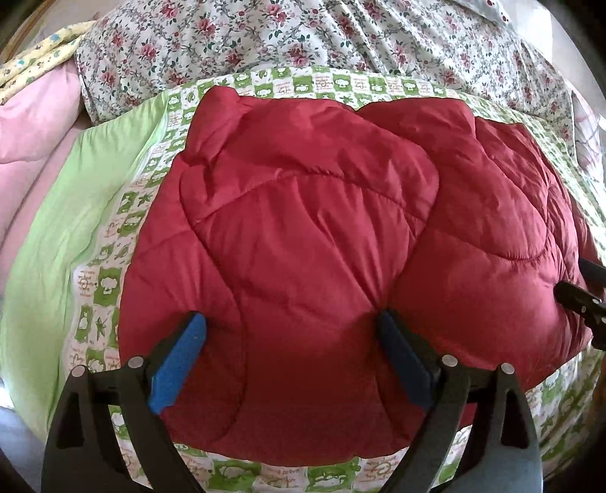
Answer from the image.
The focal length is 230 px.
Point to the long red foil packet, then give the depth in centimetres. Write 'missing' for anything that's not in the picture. missing
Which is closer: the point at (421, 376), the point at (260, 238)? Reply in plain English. The point at (421, 376), it seems.
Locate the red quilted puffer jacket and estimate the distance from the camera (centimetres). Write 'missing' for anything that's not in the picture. (322, 242), 11 centimetres
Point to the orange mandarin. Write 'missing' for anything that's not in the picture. missing
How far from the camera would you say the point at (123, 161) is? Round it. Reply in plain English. It's roughly 37 centimetres from the lens.
